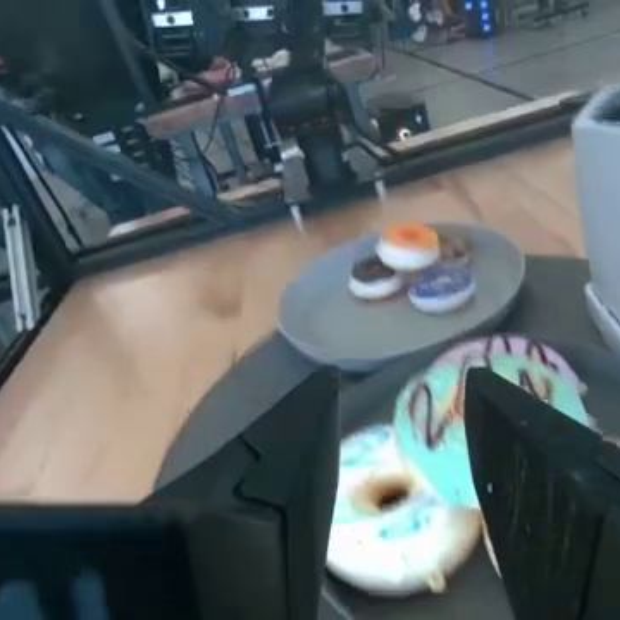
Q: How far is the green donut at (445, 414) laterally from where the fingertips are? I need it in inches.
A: Right: 1in.
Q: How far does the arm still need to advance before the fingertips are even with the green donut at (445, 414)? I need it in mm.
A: Roughly 116mm.
